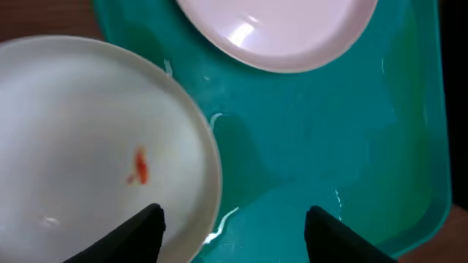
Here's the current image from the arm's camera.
Operator: What left-right and up-down translation of the end effector aligns it with the smeared plate @ <93, 105>, leaving depth alone? Reply in plain English.
Robot: 9.6 cm to the left and 1.8 cm up to line up with the smeared plate @ <93, 105>.
Operator: I need the distance from the fingertips to the tray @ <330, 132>. Reply in plain English.
Robot: Around 17.1 cm to the tray.
Operator: Given the gripper's current pointing direction, how far ahead of the fingertips is the smeared plate @ <93, 105>? Reply in plain English.
Robot: 8.1 cm more.
